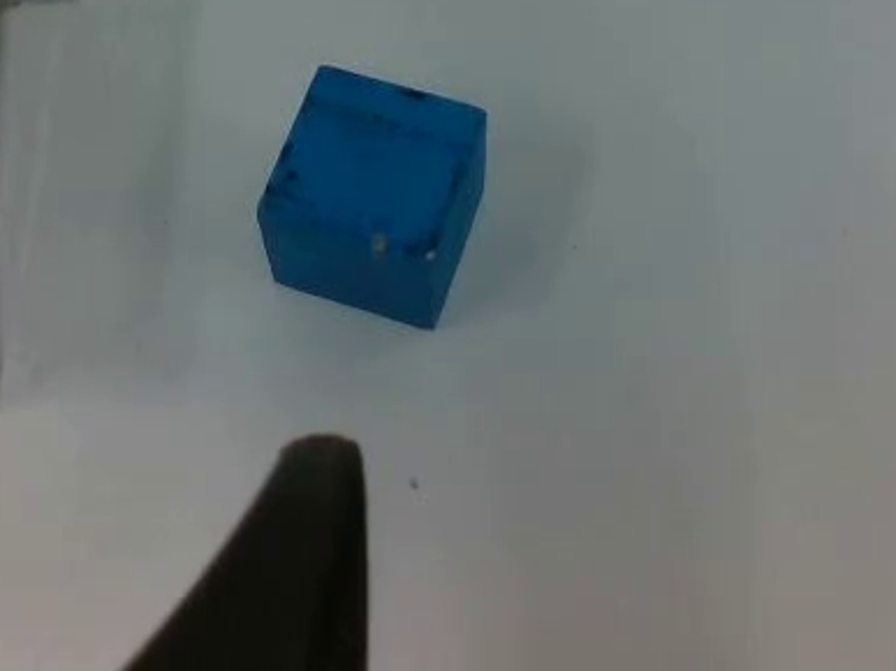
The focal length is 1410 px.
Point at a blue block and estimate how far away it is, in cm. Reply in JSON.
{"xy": [376, 197], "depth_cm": 37.3}
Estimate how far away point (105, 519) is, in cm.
38.3
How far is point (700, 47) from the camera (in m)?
0.46
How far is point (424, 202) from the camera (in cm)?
37.2
